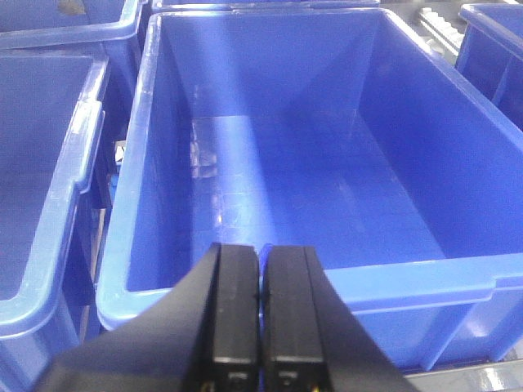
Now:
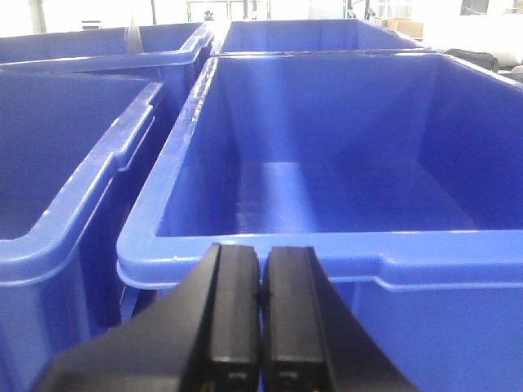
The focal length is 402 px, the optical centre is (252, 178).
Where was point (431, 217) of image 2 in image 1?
[364, 173]
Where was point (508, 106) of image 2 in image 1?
[433, 83]
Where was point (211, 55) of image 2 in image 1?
[153, 10]
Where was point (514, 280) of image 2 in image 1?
[396, 305]
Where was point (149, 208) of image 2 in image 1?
[117, 257]
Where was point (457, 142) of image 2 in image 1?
[390, 102]
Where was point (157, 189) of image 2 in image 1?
[122, 232]
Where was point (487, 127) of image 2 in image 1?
[415, 97]
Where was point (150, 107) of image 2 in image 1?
[99, 104]
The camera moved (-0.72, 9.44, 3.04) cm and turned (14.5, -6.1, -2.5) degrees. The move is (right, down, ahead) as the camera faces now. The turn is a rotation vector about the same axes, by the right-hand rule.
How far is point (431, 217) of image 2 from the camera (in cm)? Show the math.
Match in image 1: (364, 173)
Lens distortion: small
Corrected for the turn = (364, 173) rotated by (-14.5, 6.1, 2.5) degrees = (414, 285)
Shift in y = 285 - 217 = 68 px
Pixels from centre = 285 - 178 = 107 px
Depth = (focal length × move down - pixels from centre × move ahead) / shift = (402 × 9.44 - 107 × 3.04) / 68 = (3794.88 - 325.28) / 68 = 3469.6 / 68 = 51.0 cm
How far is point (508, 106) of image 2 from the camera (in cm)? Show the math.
Match in image 1: (433, 83)
Lens distortion: small
Corrected for the turn = (433, 83) rotated by (-14.5, 6.1, 2.5) degrees = (484, 193)
Shift in y = 193 - 106 = 87 px
Pixels from centre = 193 - 178 = 15 px
Depth = (focal length × move down - pixels from centre × move ahead) / shift = (402 × 9.44 - 15 × 3.04) / 87 = (3794.88 - 45.6) / 87 = 3749.28 / 87 = 43.1 cm
